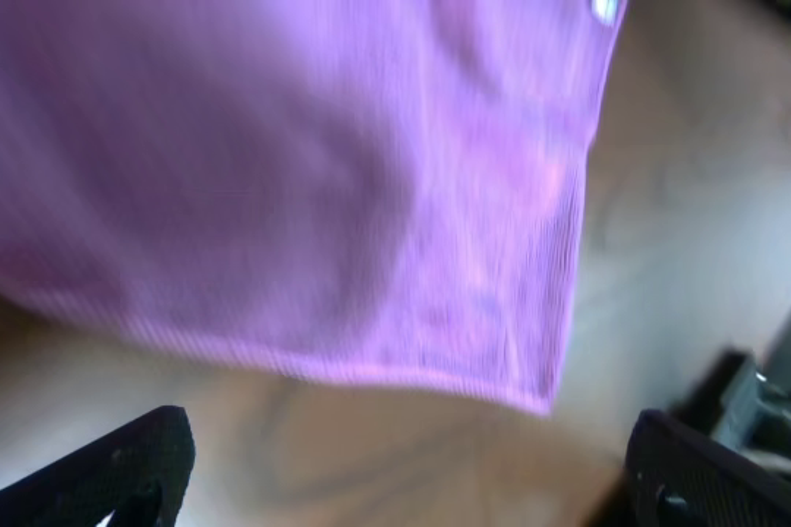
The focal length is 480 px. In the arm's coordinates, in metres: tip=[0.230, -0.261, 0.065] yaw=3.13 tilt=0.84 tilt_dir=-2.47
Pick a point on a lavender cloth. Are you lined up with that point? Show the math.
Lavender cloth: at (260, 182)
Going straight down, the gripper lands at: (248, 374)
Error right in the picture ~ 0.001 m
Error up in the picture ~ 0.062 m
Picture right, in the arm's axes = (cos(yaw), sin(yaw)) = (cos(3.13), sin(3.13)) = (-1.000, 0.012)
Picture up, in the arm's axes = (-sin(yaw), cos(yaw)) = (-0.012, -1.000)
Move = error right * picture right + error up * picture up = 0.001 * (-1.000, 0.012) + 0.062 * (-0.012, -1.000) = (-0.002, -0.062) m
Goal = tip + move = (0.230, -0.261) + (-0.002, -0.062) = (0.228, -0.323) m
Length of the move = sqrt((-0.002)**2 + (-0.062)**2) = 0.062 m
Lined up (within 0.02 m)? 0.062 >= 0.02, so no
